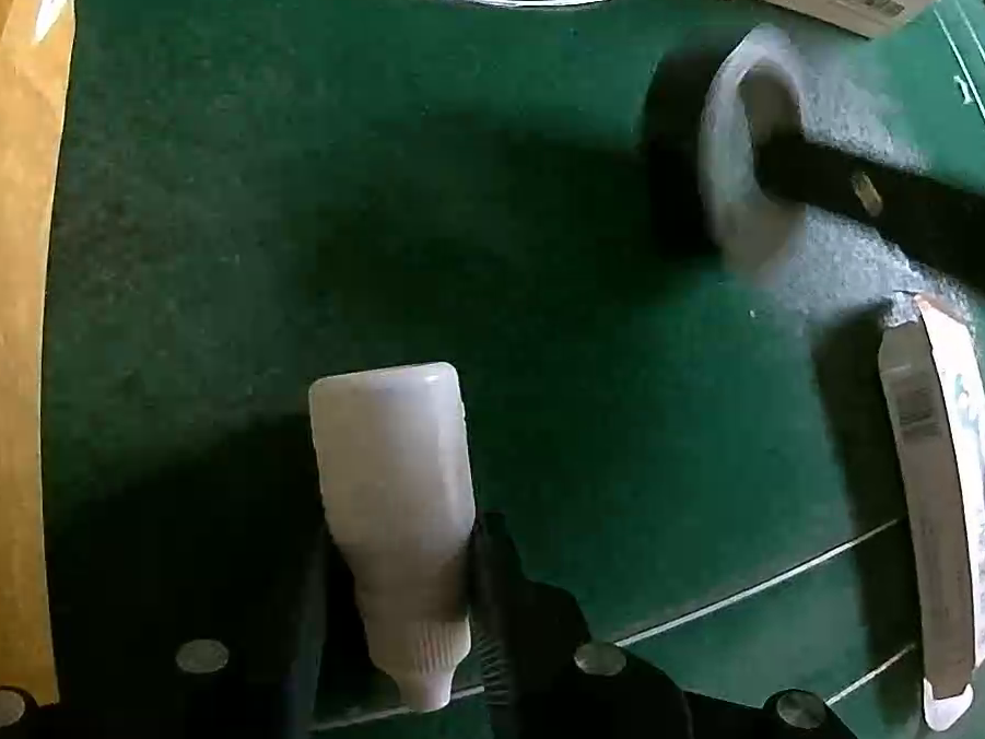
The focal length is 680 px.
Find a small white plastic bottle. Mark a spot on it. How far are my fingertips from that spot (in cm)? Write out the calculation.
Where the fingertips would meet: pixel (394, 552), depth ≈ 13.1 cm
Small white plastic bottle: pixel (399, 469), depth ≈ 10.7 cm
Forward = object depth - fingertip depth = 10.7 - 13.1 = -2.4 cm
Right of the fingertips ≈ 0.1 cm
Down from the fingertips ≈ -2.0 cm
Total distance = sqrt(forward^2 + right^2 + down^2) = sqrt((-2.4)^2 + 0.1^2 + (-2.0)^2) = 3.1 cm
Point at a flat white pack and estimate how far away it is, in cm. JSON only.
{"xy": [946, 490], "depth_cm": 15.1}
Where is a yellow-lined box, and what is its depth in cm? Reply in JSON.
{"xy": [0, 118], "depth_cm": 9.6}
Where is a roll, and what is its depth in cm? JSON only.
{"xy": [725, 153], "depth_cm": 12.7}
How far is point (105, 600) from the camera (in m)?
0.120
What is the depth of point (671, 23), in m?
0.173
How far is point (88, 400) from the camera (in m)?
0.126
